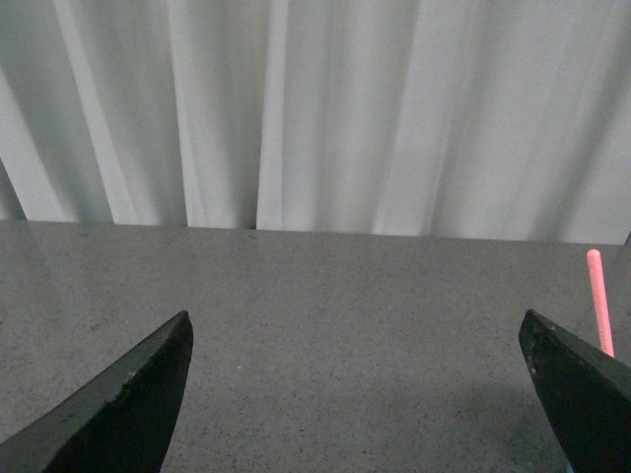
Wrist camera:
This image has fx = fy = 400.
Depth-wise, of the spot at pixel (586,247) and the spot at pixel (302,308), the nearer is the spot at pixel (302,308).
The spot at pixel (312,267) is at a depth of 614 mm.
The estimated depth of the spot at pixel (265,338) from the camera is 477 mm.
The spot at pixel (21,129) appears at a camera distance of 619 mm.
From where the picture was taken, the spot at pixel (368,140) is about 633 mm away.
Straight-line distance, the spot at pixel (368,140) to the spot at pixel (21,129): 553 mm.
The picture puts the spot at pixel (205,151) at a depth of 628 mm.
